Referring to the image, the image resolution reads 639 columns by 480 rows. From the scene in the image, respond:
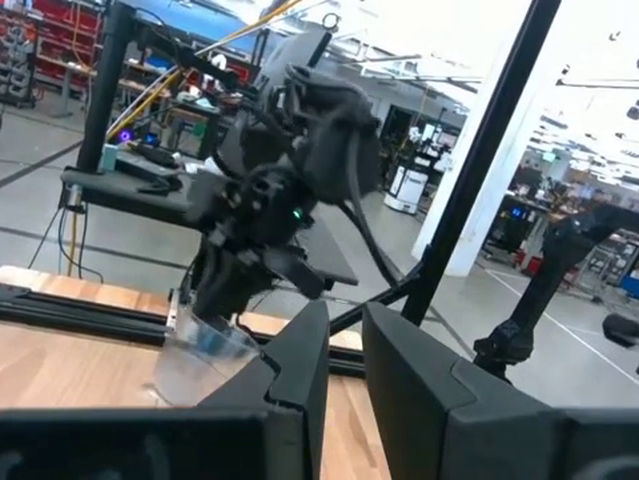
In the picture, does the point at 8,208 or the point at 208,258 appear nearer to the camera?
the point at 208,258

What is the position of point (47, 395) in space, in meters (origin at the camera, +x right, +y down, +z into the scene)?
(-0.252, 0.144, 0.387)

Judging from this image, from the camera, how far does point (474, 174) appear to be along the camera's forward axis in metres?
0.644

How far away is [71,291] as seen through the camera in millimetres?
806

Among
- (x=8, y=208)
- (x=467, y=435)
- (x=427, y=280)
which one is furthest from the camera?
(x=8, y=208)

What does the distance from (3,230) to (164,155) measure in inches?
79.00

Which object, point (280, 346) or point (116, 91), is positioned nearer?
point (280, 346)

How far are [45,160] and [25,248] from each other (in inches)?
71.81

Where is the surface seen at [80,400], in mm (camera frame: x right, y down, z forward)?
(-225, 151, 395)

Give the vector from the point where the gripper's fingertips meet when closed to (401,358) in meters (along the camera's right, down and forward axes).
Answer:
(0.007, 0.000, -0.034)

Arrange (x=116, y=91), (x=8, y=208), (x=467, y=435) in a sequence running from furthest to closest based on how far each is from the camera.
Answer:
(x=8, y=208) → (x=116, y=91) → (x=467, y=435)

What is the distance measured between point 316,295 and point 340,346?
0.572m

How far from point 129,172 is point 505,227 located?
460.2 cm

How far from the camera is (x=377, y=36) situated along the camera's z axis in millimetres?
4563

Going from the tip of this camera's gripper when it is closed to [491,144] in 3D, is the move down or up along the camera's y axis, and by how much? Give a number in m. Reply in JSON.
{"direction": "up", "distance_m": 0.158}

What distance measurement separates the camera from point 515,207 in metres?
4.828

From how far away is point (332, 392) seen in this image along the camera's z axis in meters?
0.784

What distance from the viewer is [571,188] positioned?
4.735 metres

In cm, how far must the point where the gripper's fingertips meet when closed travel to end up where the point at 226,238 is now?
29.5

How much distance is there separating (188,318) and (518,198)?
16.394ft

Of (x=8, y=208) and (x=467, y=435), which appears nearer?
(x=467, y=435)

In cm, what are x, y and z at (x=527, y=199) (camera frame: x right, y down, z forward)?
(229.2, -44.6, 480.5)

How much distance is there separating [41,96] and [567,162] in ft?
18.935

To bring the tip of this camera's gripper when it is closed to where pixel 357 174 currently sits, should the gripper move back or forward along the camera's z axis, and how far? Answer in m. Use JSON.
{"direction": "forward", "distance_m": 0.249}

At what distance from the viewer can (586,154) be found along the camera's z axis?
4591 millimetres

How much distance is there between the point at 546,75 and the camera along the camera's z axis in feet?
11.449

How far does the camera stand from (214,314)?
15.89 inches
